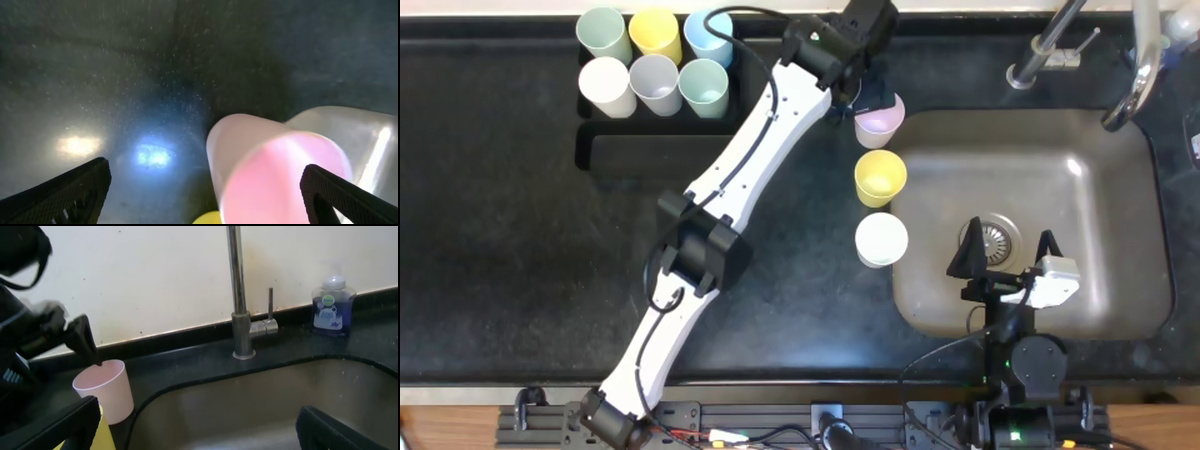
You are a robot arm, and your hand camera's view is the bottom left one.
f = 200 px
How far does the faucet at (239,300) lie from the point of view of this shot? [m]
Around 0.379 meters
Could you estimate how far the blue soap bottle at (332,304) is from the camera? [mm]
Around 418 millimeters
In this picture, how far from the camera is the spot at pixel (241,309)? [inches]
Around 15.2 inches
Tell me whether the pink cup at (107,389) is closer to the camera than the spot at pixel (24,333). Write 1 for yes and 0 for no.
0
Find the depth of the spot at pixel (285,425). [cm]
Around 34.9 centimeters
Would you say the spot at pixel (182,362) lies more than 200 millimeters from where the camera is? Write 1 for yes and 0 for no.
1
